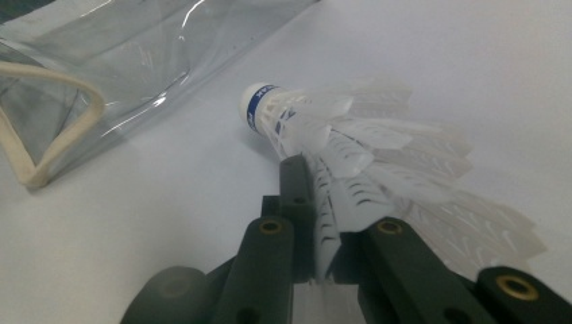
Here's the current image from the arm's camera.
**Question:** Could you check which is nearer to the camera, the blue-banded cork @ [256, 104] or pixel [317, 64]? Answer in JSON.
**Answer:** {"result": "blue-banded cork @ [256, 104]"}

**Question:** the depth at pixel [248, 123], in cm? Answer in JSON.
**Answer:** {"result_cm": 15.4}

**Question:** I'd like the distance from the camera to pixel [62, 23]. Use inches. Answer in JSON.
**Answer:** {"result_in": 11.9}

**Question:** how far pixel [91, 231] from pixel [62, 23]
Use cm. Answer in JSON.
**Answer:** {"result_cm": 27.0}

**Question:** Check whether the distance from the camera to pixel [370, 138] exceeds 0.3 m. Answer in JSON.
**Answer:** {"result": false}

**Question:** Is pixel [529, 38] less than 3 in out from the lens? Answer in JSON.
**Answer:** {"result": false}

